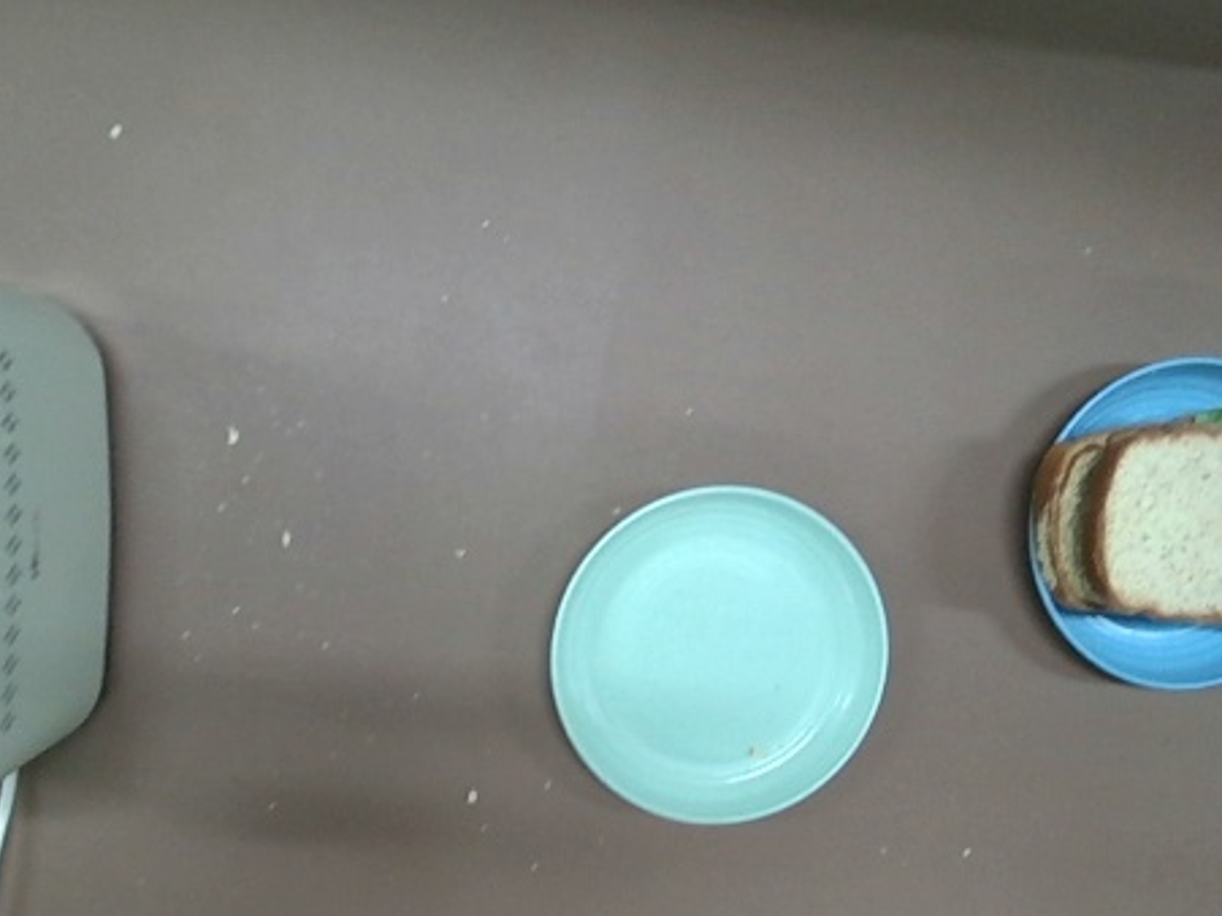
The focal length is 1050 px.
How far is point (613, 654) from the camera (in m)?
0.61
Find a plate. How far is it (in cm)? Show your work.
Position in the image: (719, 632)
Endpoints: (551, 654), (887, 654)
Span in the image = 887 - 551 = 336 px
True span ≈ 19.7 cm
Depth = focal length * true span / span in the image = 1050 * 19.7 / 336 = 61.6 cm
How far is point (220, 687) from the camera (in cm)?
60.9
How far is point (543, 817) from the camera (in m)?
0.63
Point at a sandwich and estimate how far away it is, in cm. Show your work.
Position in the image: (1188, 521)
Endpoints: (1180, 620), (1188, 420)
Span in the image = sqrt((1188 - 1180)^2 + (620 - 420)^2) = 200 px
True span ≈ 11.1 cm
Depth = focal length * true span / span in the image = 1050 * 11.1 / 200 = 58.3 cm
